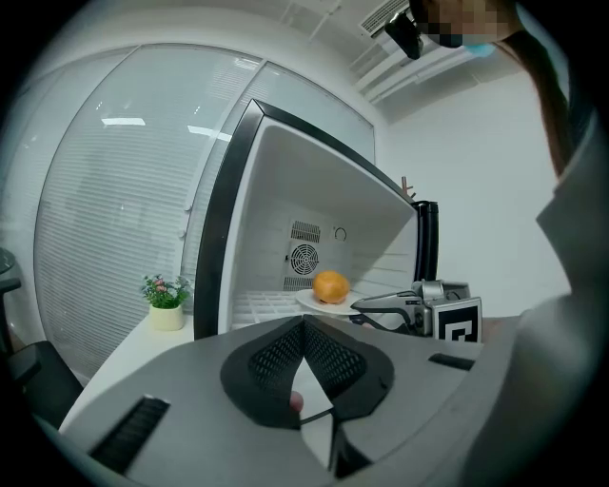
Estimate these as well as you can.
> For a two-finger grasp, how wide is the food at x=330, y=286? [centimetres] A rough figure will do.
around 7 cm
> What's the depth of the food at x=330, y=286 in this frame? [centimetres] A rough figure will do.
around 25 cm
> distance from camera to the plate at x=305, y=297? [centimetres] A rough figure will do.
around 26 cm
